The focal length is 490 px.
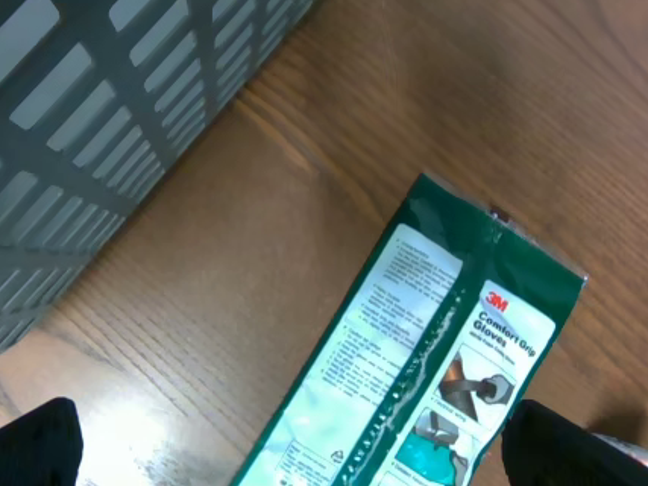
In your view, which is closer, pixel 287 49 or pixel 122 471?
pixel 122 471

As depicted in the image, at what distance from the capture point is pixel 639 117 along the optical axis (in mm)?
383

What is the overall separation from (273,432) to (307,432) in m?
0.022

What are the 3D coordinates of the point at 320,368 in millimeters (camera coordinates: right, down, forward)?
(-3, 82, 323)

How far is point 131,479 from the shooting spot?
1.013 feet

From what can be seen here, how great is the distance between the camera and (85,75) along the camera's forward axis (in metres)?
0.131

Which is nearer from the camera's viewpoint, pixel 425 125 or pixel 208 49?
pixel 208 49

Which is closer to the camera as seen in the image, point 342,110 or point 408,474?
point 408,474

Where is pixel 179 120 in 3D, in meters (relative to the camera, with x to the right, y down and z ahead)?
(-0.070, -0.059, 0.233)

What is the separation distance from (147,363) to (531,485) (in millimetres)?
280

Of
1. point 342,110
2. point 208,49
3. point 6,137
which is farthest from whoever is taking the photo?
point 342,110

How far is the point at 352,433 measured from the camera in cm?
31.6

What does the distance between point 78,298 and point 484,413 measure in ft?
0.920

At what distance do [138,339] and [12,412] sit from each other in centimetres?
9.4

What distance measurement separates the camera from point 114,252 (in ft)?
1.060

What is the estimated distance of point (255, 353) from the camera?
0.328 metres

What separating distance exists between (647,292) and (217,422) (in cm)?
31.7

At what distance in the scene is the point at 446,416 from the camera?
32.4cm

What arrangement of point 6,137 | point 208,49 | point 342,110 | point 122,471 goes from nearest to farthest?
point 6,137, point 208,49, point 122,471, point 342,110

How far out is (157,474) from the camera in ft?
1.020

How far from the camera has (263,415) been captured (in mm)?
324

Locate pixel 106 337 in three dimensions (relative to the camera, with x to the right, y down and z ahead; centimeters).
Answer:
(-14.5, 6.3, 31.7)

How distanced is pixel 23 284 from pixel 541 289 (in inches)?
12.54
